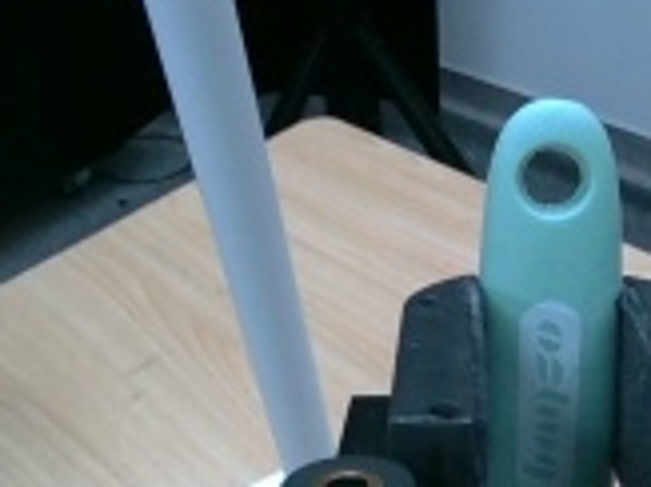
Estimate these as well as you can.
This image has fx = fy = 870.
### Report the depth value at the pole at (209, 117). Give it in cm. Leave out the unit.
21.0

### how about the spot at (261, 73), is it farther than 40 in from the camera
yes

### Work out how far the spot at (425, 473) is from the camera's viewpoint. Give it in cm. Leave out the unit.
7.4

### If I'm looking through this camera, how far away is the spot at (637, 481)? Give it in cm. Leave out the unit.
8.9

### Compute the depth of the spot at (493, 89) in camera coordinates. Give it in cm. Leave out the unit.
188.5

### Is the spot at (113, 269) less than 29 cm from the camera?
no

